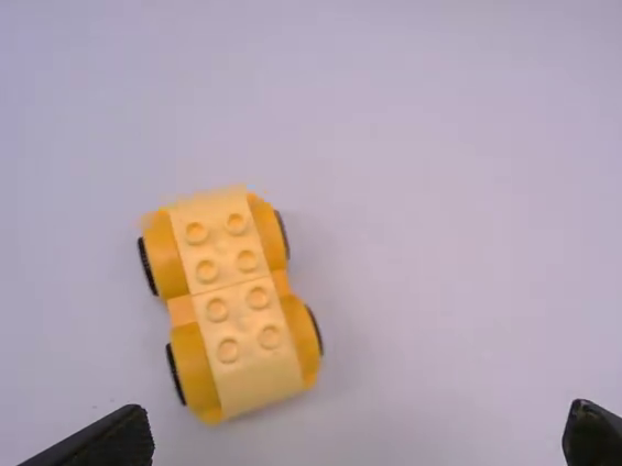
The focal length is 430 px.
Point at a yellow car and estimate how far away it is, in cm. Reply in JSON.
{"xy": [244, 309], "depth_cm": 16.6}
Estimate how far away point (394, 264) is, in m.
0.234
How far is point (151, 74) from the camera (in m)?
0.229
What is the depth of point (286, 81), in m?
0.250
